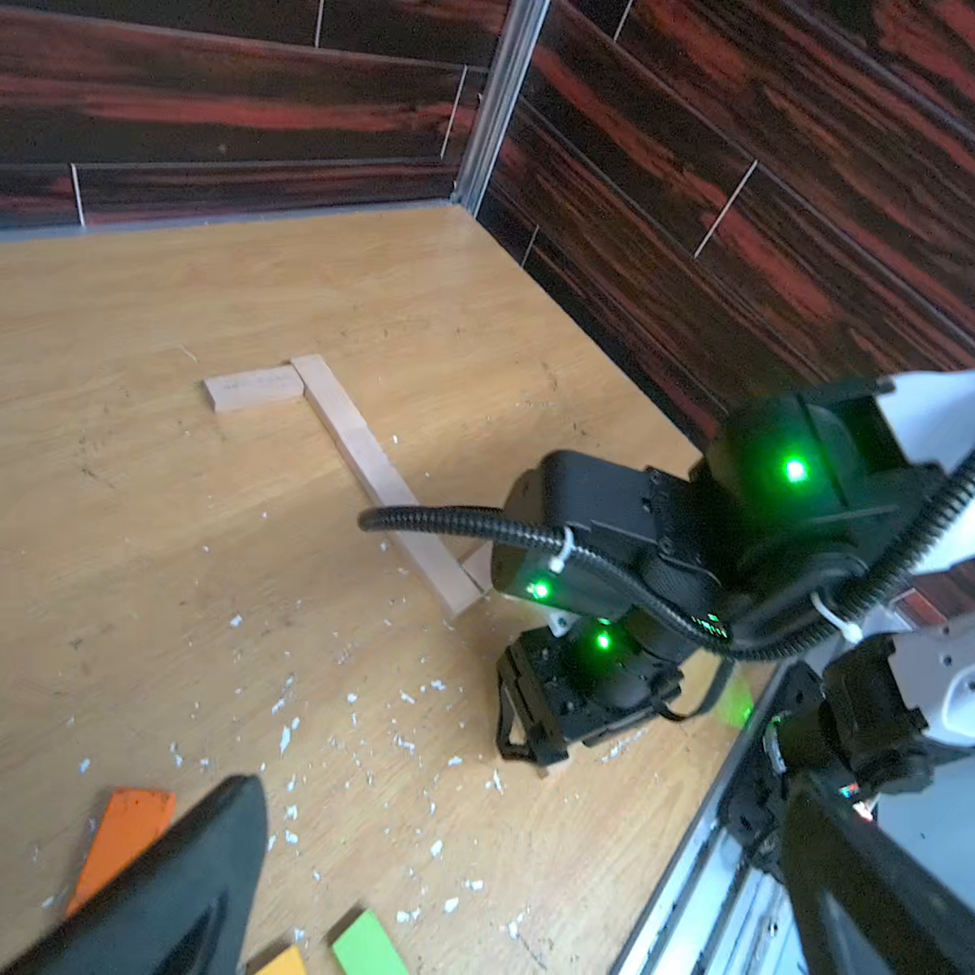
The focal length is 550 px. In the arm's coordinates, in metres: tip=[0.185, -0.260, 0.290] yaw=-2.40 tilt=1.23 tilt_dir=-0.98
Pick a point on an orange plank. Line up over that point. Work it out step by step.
Orange plank: at (127, 832)
Spot straight below the gripper: (302, 942)
Error right in the picture ≈ -0.097 m
Error up in the picture ≈ 0.039 m
Picture right, in the arm's axes = (cos(yaw), sin(yaw)) = (cos(-2.40), sin(-2.40)) = (-0.737, -0.675)
Picture up, in the arm's axes = (-sin(yaw), cos(yaw)) = (0.675, -0.737)
Move = error right × picture right + error up × picture up = -0.097 × (-0.737, -0.675) + 0.039 × (0.675, -0.737) = (0.098, 0.037) m
New position = tip + move = (0.185, -0.260) + (0.098, 0.037) = (0.283, -0.223) m
Distance to move = √(0.098² + 0.037²) = 0.105 m
Lined up before the move (within 0.02 m)? 0.105 ≥ 0.02, so no
